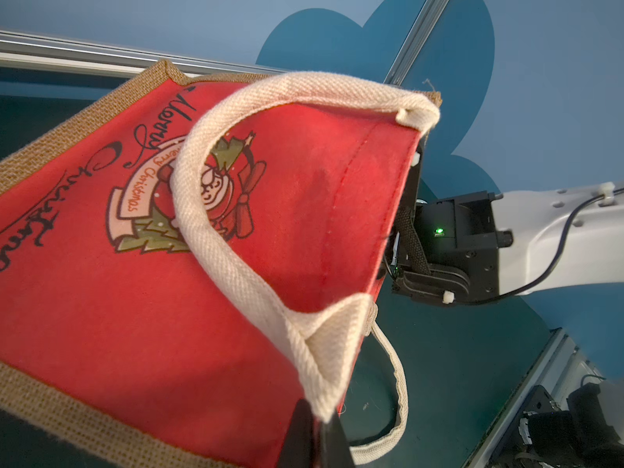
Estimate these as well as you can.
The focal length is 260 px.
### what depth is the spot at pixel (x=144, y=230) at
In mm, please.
Approx. 144 mm.

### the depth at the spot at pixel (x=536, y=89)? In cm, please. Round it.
Approx. 51 cm.

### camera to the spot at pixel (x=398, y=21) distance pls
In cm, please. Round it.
Approx. 60 cm.

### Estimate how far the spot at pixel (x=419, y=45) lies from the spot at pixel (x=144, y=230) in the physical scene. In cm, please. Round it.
Approx. 74 cm.

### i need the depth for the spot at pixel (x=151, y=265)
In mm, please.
Approx. 132 mm.

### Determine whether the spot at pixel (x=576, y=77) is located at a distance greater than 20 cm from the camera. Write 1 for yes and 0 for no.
1

